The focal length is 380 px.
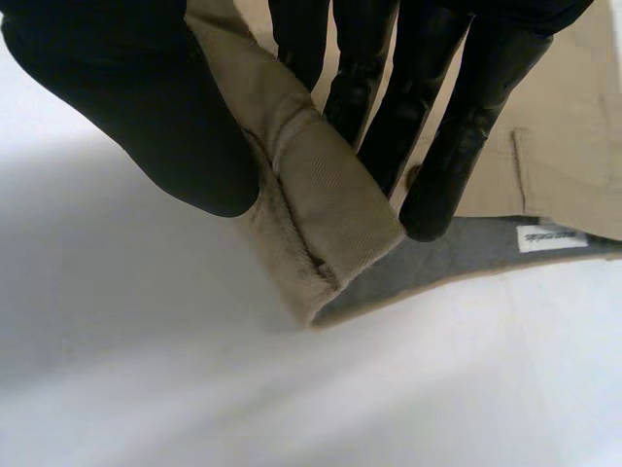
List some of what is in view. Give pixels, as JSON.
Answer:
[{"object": "white label", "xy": [549, 238]}, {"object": "thick waistband", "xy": [321, 208]}]

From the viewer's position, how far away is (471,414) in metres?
0.240

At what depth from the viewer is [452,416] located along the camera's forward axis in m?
0.238
